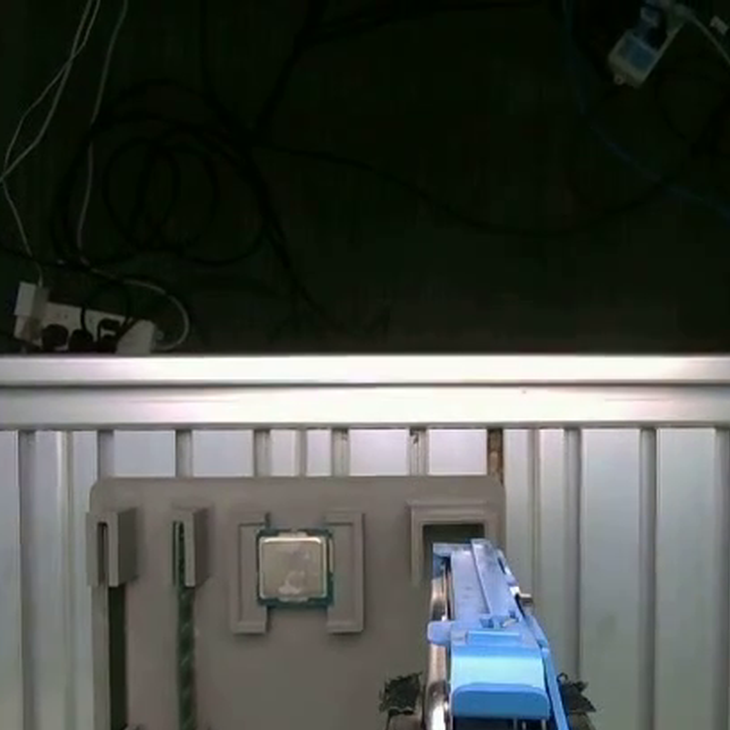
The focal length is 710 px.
**Which way does the grey fixture plate at (163, 521) travel if it's shoved outward, away from the photo's middle, left or right?**
left

**If the gripper always grabs whichever remaining object is closest to the camera, would it grab the processor chip at (292, 569) later than the disk at (491, 661)?**
yes

**Which direction should the processor chip at (292, 569) be nudged, left or right, to bring it sideways toward the disk at (491, 661) in the picture?**
right

**Suppose the processor chip at (292, 569) gets carried past the disk at (491, 661) to its far side. Would it go left or right across the image?**
right

